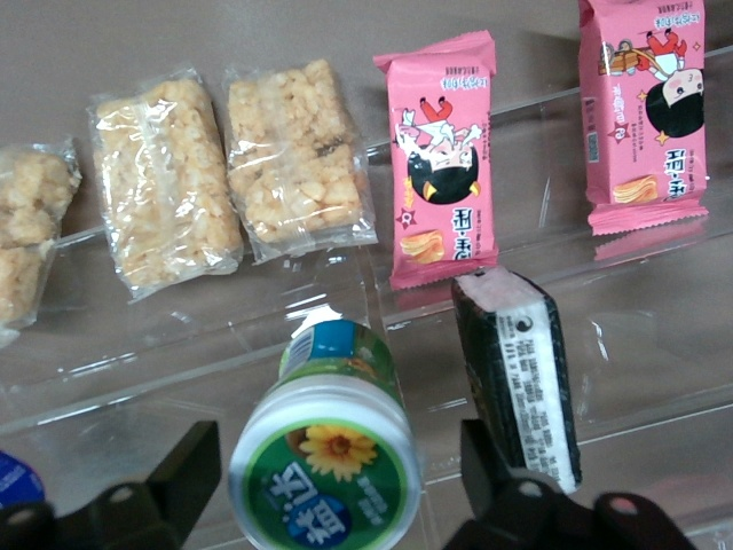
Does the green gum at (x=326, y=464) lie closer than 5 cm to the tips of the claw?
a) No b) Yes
b)

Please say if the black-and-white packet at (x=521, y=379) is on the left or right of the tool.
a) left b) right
b)

